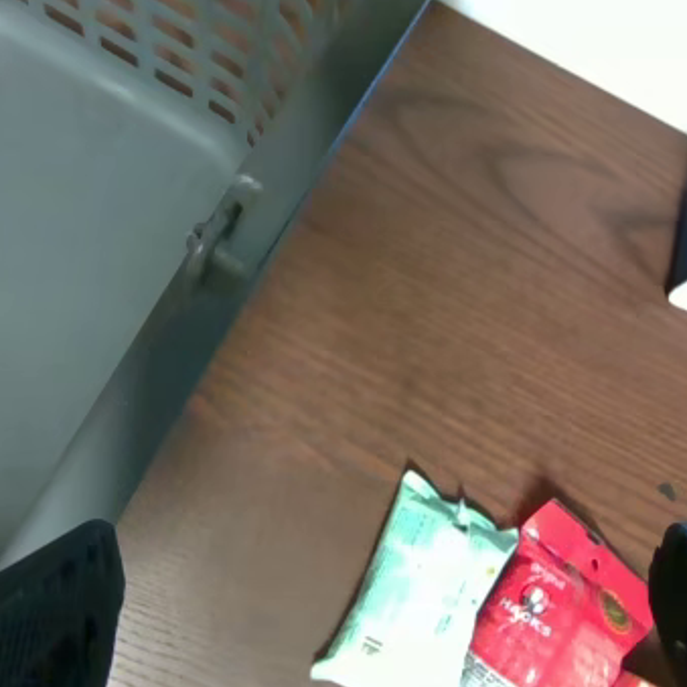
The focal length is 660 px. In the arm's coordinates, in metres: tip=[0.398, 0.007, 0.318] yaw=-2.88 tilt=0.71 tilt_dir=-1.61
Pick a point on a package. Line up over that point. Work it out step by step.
Package: pixel (398, 651)
Spot straight below the gripper: (244, 489)
Offset right in the image ~ 0.091 m
Offset up in the image ~ -0.090 m
Image right, in the arm's axes = (cos(yaw), sin(yaw)) = (cos(-2.88), sin(-2.88)) = (-0.966, -0.259)
Image up, in the arm's axes = (-sin(yaw), cos(yaw)) = (0.259, -0.966)
Move = offset right * image right + offset up * image up = 0.091 * (-0.966, -0.259) + (-0.090) * (0.259, -0.966) = (-0.111, 0.063) m
New position = tip + move = (0.398, 0.007) + (-0.111, 0.063) = (0.287, 0.070) m
Distance to move = sqrt((-0.111)**2 + 0.063**2) = 0.128 m
Lined up to begin with (within 0.02 m)? 0.128 >= 0.02, so no
